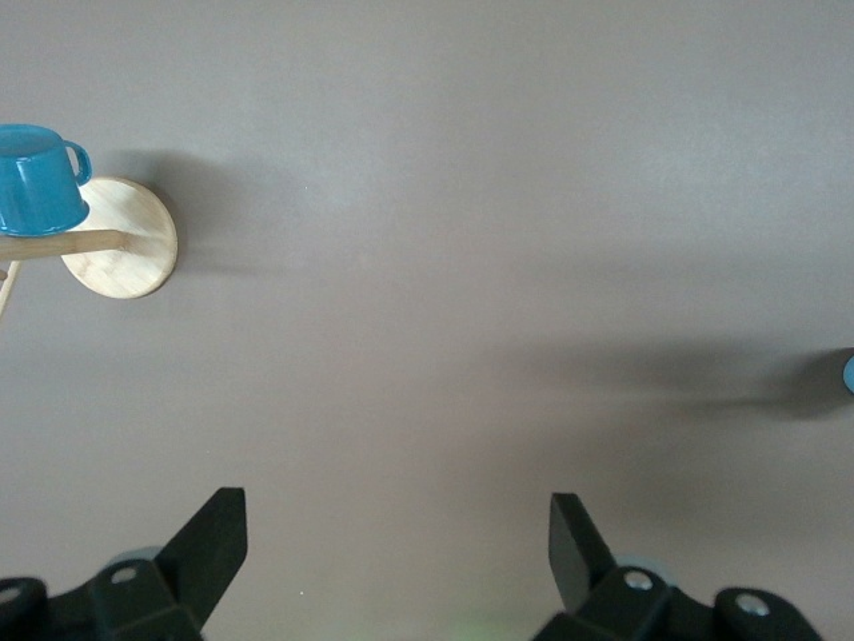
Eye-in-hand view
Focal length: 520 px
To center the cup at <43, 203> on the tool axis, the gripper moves 31 cm left and 14 cm up.
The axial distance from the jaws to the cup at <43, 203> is 27 cm.
